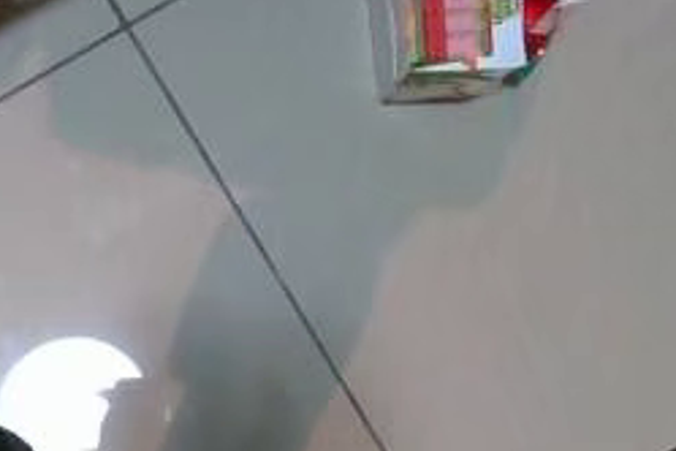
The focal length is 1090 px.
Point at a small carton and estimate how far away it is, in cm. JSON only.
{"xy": [462, 17], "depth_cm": 61.5}
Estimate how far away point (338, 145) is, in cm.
67.3
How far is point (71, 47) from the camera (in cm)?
65.9
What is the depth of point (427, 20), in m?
0.618
